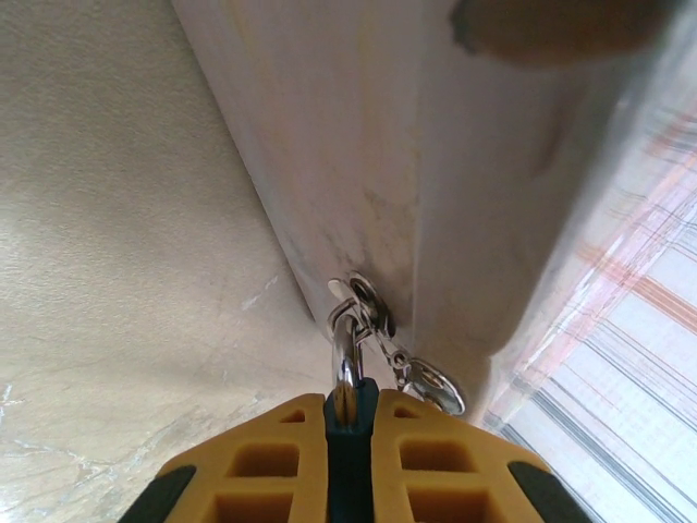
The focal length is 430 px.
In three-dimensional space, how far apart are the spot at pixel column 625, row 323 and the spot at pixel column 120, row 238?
0.704 m
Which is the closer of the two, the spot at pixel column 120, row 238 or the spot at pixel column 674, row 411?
the spot at pixel column 120, row 238
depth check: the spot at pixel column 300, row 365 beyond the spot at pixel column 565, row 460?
nope
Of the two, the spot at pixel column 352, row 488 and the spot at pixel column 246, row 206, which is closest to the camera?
the spot at pixel column 352, row 488
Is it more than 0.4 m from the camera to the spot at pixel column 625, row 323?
yep
